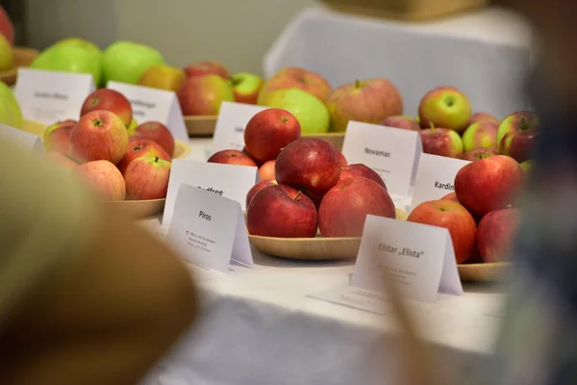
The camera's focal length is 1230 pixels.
Which one is deeper in the image, the white label card at (407, 259) or the wooden plate at (138, 207)?
[a] the white label card
[b] the wooden plate

b

From the small green apple at (301, 109), how far is the red apple at (353, 207)?
[a] 0.63 m
[b] 0.42 m

b

I'm trying to figure out if the small green apple at (301, 109) or the green apple at (70, 60) is closer to the camera. Which?
[a] the small green apple
[b] the green apple

a

Checking: how far is the red apple at (353, 207) from my camera right now?
[a] 1.17 m
[b] 2.53 m

a

Depth estimate for the spot at pixel (72, 89), please.
[a] 1.69 m
[b] 2.92 m

a

Order the spot at pixel (158, 178) and the spot at pixel (423, 46) by distance to the camera: which is closest?
[a] the spot at pixel (158, 178)
[b] the spot at pixel (423, 46)

a

